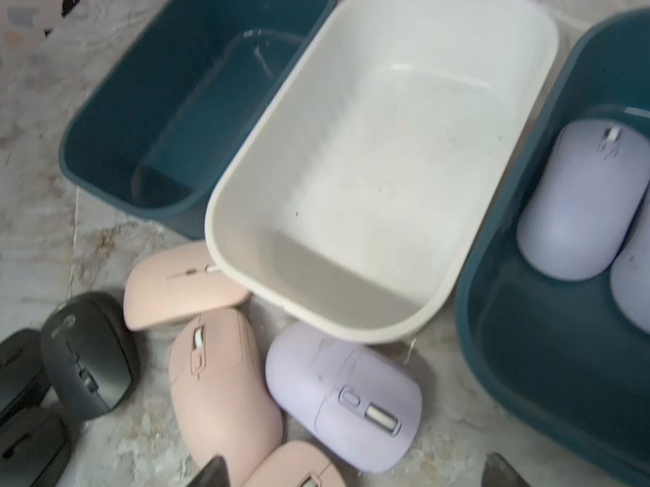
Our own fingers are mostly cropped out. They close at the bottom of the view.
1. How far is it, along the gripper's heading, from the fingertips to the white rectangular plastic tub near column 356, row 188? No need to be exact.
21cm
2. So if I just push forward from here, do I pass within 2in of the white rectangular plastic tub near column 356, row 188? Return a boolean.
true
